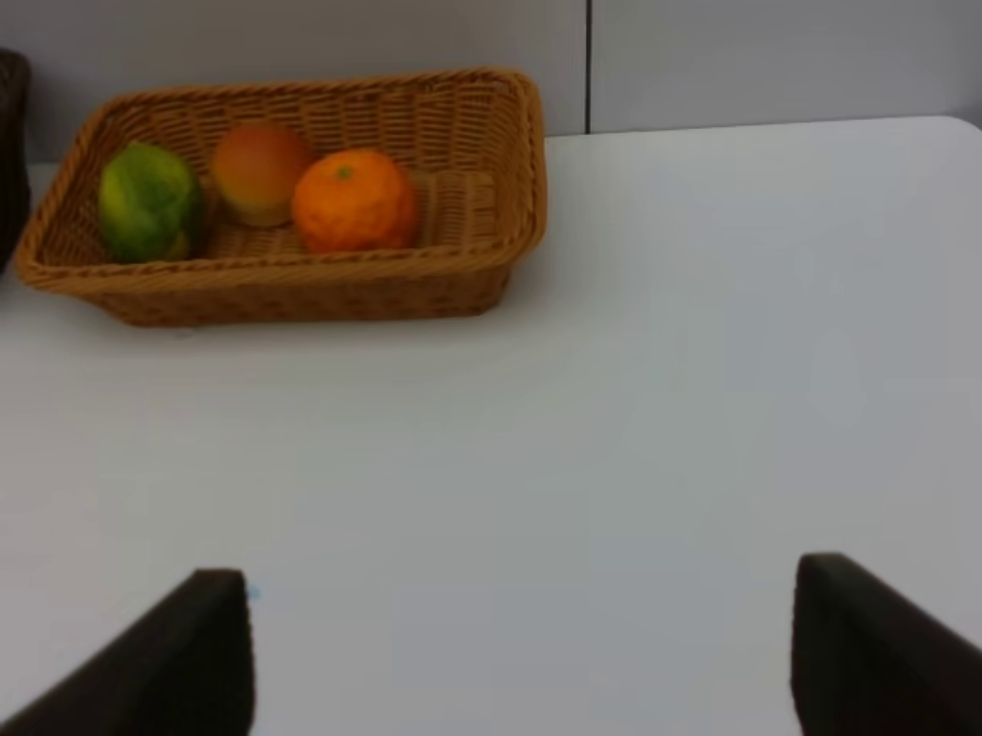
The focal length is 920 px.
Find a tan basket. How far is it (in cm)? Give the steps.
Location: (309, 282)
Opposite edges: (30, 221), (547, 187)
Apparent size = sqrt((547 - 30)^2 + (221 - 187)^2) = 518 px
True size ≈ 29.8 cm
Distance from the camera = focal length * true size / apparent size = 920 * 29.8 / 518 = 52.9 cm
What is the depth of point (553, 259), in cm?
58.5
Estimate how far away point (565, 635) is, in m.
0.404
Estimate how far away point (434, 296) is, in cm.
52.8
